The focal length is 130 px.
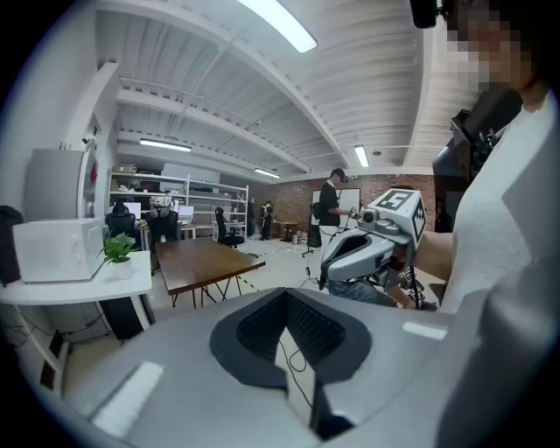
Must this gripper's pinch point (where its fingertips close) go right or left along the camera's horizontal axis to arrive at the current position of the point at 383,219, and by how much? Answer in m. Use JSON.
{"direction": "right", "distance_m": 0.154}

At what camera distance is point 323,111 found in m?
1.864

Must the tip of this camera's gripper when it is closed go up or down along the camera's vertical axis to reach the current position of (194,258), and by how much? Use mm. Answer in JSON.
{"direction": "down", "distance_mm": 187}

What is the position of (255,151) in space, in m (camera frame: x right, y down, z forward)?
(-0.810, -2.194, 3.679)

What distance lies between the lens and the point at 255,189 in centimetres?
631.3

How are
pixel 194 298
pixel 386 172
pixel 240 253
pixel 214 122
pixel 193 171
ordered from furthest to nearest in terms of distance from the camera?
pixel 193 171
pixel 386 172
pixel 214 122
pixel 240 253
pixel 194 298

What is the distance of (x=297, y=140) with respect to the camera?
2941 mm

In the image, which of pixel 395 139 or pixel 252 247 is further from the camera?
pixel 252 247

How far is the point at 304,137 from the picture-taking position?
9.162 feet

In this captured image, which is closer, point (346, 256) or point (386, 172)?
point (346, 256)

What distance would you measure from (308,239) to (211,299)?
135.77 inches

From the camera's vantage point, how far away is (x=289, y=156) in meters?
3.750

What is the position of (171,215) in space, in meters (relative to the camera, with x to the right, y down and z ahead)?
(-1.670, -0.129, 1.643)

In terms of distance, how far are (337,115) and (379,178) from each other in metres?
2.441

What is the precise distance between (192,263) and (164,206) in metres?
1.422

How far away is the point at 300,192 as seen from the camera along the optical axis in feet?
16.453

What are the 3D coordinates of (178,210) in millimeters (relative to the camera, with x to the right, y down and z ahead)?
(-2262, -303, 2459)

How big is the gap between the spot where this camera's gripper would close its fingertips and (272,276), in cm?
223.3

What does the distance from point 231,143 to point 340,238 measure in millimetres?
3937

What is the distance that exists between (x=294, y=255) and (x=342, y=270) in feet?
11.019

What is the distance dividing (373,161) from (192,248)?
4.783m

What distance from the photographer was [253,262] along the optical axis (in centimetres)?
86.0

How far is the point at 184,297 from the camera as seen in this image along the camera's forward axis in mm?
1270

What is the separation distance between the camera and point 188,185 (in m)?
2.934

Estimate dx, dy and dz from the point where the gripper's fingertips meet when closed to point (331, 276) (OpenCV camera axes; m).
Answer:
(0.055, 0.014, 0.050)

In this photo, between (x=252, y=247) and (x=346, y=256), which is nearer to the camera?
(x=346, y=256)

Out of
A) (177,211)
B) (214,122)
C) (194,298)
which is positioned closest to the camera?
(194,298)
